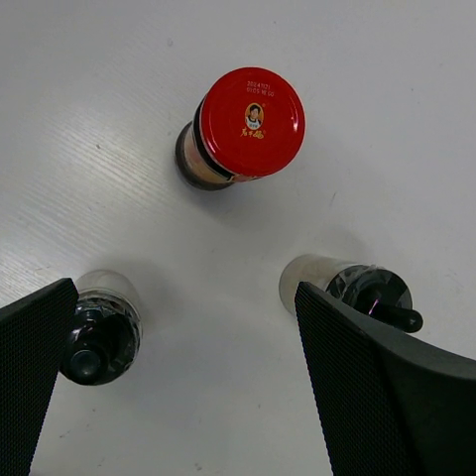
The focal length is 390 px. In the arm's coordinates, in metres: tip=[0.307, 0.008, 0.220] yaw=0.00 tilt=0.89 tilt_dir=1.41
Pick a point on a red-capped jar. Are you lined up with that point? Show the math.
Red-capped jar: pixel (245, 133)
Going straight down, the gripper lands at: (148, 256)
Gap right in the image ≈ 0.048 m
Gap up in the image ≈ 0.081 m
Image right, in the arm's axes = (cos(yaw), sin(yaw)) = (cos(0.00), sin(0.00)) = (1.000, 0.000)
Image up, in the arm's axes = (-sin(yaw), cos(yaw)) = (0.000, 1.000)
Move = gap right * image right + gap up * image up = 0.048 * (1.000, 0.000) + 0.081 * (0.000, 1.000) = (0.048, 0.081) m
Goal = tip + move = (0.307, 0.008) + (0.048, 0.081) = (0.355, 0.089) m
Distance to move = sqrt(0.048^2 + 0.081^2) = 0.094 m
Lined up (within 0.02 m)? 0.094 >= 0.02, so no
